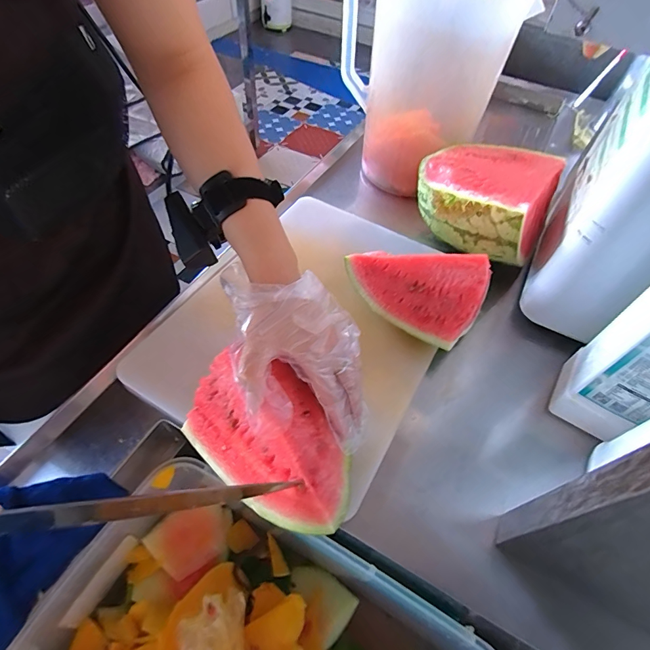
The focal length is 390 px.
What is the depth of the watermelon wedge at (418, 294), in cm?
43.3
